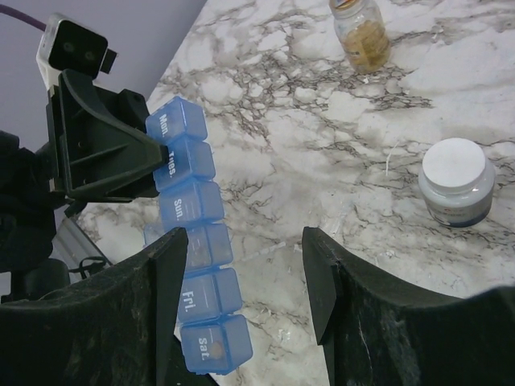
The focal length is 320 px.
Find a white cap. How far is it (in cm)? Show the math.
Pixel: (453, 162)
Edges: (454, 138), (454, 192)
Size in the image = 192 − 138 = 54 px
True size ≈ 4.0 cm
Distance from the camera = focal length × true size / size in the image = 320 × 4.0 / 54 = 23.7 cm
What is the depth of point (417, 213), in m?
0.30
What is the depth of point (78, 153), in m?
0.23
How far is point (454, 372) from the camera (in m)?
0.04
